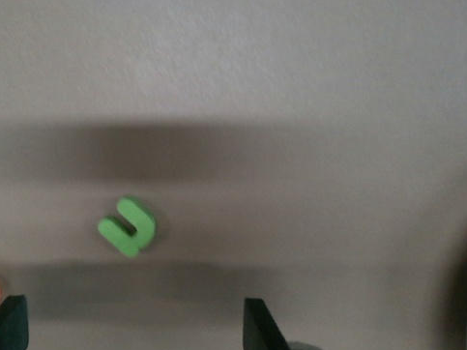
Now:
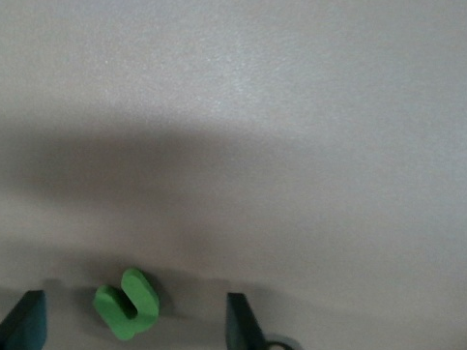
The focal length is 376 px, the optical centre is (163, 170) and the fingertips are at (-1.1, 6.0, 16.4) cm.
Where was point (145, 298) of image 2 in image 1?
[140, 216]
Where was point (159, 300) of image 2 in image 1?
[154, 218]
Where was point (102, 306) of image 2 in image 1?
[106, 231]
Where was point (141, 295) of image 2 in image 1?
[137, 214]
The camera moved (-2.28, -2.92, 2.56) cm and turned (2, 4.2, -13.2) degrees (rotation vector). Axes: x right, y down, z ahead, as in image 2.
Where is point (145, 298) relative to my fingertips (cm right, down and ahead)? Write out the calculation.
Match in image 1: (140, 216)
Lens distortion: small
Without the rotation = (140, 216) rotated by (-2, -4.2, 13.2) degrees = (101, 220)
Parallax in y = 220 - 298 = -78 px
Pixels from centre = 220 - 170 = 50 px
Depth = (focal length · move down - pixels from centre · move ahead) / parallax = (376 · (-2.92) - 50 · 2.56) / (-78) = (-1097.92 - 128) / (-78) = -1225.92 / (-78) = 15.7 cm
Right of the camera = (x - centre x) · depth / focal length = (145 - 163) · 15.7 / 376 = -0.8 cm
Down from the camera = (y - centre y) · depth / focal length = (298 - 170) · 15.7 / 376 = 5.3 cm
Offset = (right, down, depth) - fingertips = (-0.8, 5.3, 15.7) - (-1.1, 6.0, 16.4) = (0.3, -0.7, -0.7) cm
Between the fingers? yes
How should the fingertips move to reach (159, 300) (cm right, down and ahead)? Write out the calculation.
Match in image 1: (154, 218)
Lens distortion: small
Without the rotation = (154, 218) rotated by (-2, -4.2, 13.2) degrees = (114, 225)
Parallax in y = 225 - 300 = -75 px
Pixels from centre = 225 - 170 = 55 px
Depth = (focal length · move down - pixels from centre · move ahead) / parallax = (376 · (-2.92) - 55 · 2.56) / (-75) = (-1097.92 - 140.8) / (-75) = -1238.72 / (-75) = 16.5 cm
Right of the camera = (x - centre x) · depth / focal length = (159 - 163) · 16.5 / 376 = -0.2 cm
Down from the camera = (y - centre y) · depth / focal length = (300 - 170) · 16.5 / 376 = 5.7 cm
Offset = (right, down, depth) - fingertips = (-0.2, 5.7, 16.5) - (-1.1, 6.0, 16.4) = (0.9, -0.3, 0.1) cm
Between the fingers? yes
